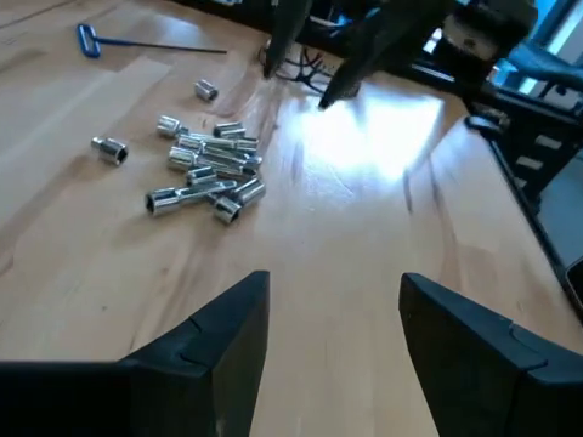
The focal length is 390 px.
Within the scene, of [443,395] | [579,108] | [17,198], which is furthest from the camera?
[579,108]

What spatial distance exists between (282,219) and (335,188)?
74 mm

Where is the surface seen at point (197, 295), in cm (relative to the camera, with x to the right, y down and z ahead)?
(-5.6, 4.6, 23.3)

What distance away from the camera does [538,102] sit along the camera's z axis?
0.68 metres

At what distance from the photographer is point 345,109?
1.601 ft

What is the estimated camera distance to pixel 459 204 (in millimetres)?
396

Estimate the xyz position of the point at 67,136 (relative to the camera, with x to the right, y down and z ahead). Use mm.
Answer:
(-176, -64, 306)

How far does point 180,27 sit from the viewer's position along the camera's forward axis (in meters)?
0.54

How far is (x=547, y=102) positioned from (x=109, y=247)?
753 mm

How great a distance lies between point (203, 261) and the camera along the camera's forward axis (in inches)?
9.96

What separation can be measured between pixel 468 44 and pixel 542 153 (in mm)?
559

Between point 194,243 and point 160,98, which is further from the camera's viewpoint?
point 160,98

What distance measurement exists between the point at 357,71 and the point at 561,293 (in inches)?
10.99

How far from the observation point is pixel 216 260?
0.26 metres

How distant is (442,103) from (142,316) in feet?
1.83

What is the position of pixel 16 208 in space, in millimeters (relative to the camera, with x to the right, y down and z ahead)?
(-172, -6, 242)

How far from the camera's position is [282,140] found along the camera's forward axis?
0.39 meters

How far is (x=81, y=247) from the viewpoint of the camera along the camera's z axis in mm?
235

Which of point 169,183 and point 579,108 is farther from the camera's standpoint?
point 579,108

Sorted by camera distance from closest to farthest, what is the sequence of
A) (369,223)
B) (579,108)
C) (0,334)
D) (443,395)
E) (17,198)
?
1. (443,395)
2. (0,334)
3. (17,198)
4. (369,223)
5. (579,108)

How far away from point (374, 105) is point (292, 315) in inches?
14.69

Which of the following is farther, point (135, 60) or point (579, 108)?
point (579, 108)

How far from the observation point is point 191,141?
322mm
